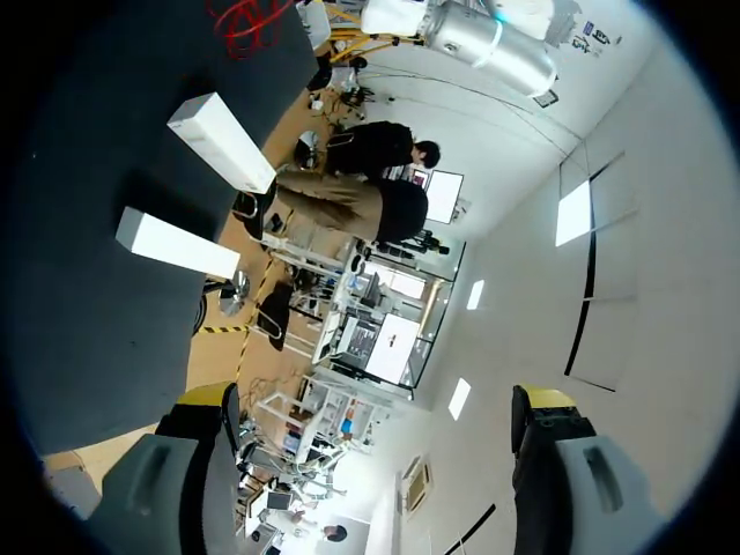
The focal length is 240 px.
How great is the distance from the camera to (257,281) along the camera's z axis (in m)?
2.003

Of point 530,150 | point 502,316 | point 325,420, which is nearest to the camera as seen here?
point 530,150

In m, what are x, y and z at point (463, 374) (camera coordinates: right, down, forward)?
(1.448, 1.518, 3.689)

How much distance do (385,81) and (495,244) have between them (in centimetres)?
357.6

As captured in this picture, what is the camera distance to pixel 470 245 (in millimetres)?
5886

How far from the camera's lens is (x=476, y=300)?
176.38 inches

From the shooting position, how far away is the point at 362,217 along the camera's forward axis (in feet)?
5.008

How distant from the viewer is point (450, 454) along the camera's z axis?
8.660ft

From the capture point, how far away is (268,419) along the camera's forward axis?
9.970 feet

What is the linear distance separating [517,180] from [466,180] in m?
0.874

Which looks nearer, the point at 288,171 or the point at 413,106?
the point at 288,171

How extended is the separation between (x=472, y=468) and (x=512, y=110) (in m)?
3.864

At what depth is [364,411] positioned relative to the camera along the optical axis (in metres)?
4.311

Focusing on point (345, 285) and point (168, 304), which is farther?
point (345, 285)

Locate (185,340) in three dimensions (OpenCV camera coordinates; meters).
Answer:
(-0.506, 0.153, 0.488)

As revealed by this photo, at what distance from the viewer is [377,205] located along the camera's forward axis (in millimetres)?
1482

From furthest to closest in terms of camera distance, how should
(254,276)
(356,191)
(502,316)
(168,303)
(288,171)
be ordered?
(502,316), (254,276), (288,171), (356,191), (168,303)

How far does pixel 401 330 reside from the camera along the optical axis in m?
2.261

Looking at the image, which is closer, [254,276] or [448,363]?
[254,276]

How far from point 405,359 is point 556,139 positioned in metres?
2.929

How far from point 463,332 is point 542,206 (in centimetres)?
290.9

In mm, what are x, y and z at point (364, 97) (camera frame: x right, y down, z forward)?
(-139, -2240, 2323)

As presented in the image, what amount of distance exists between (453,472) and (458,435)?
1.923 ft
